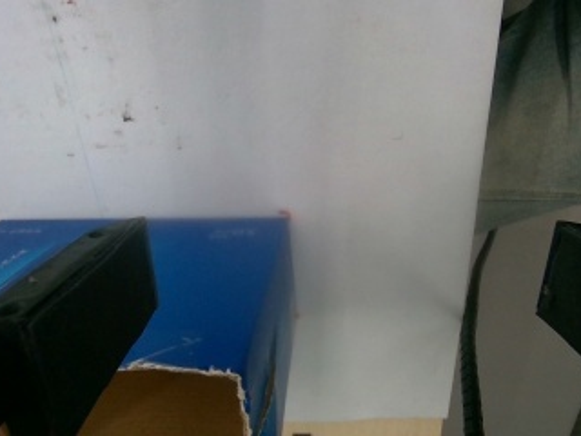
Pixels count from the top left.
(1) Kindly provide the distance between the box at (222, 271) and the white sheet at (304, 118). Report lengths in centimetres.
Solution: 12.1
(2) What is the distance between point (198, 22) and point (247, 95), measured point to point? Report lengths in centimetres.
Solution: 5.5
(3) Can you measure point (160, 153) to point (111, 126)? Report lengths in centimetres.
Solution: 4.0
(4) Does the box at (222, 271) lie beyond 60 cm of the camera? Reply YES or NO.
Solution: NO
